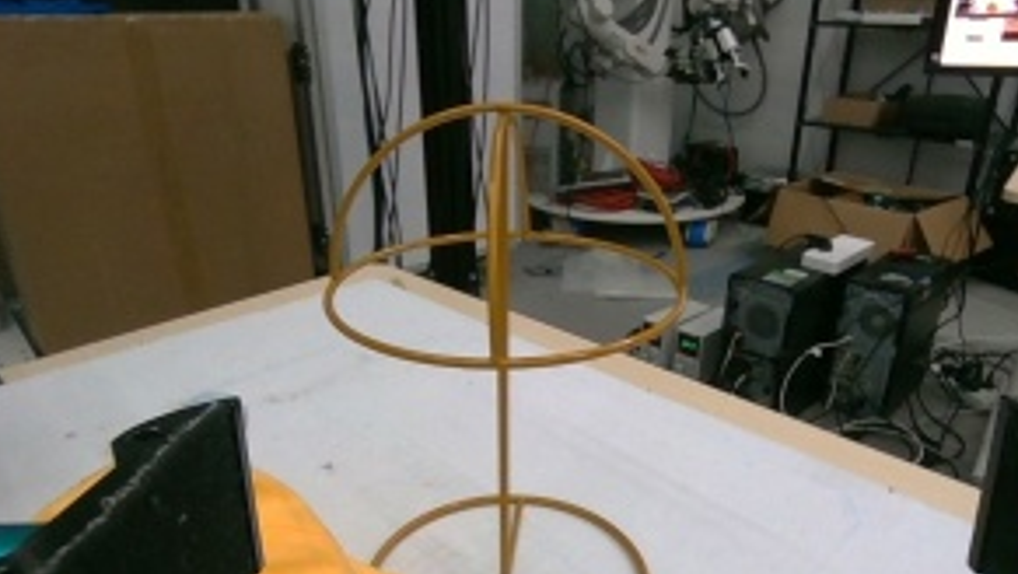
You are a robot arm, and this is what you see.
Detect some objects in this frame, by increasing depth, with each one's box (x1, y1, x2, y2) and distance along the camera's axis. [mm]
1. black computer tower: [717, 248, 847, 413]; 1747 mm
2. black computer tower: [829, 256, 959, 416]; 1780 mm
3. cardboard box: [766, 172, 990, 262]; 2557 mm
4. cardboard box: [822, 94, 899, 130]; 3216 mm

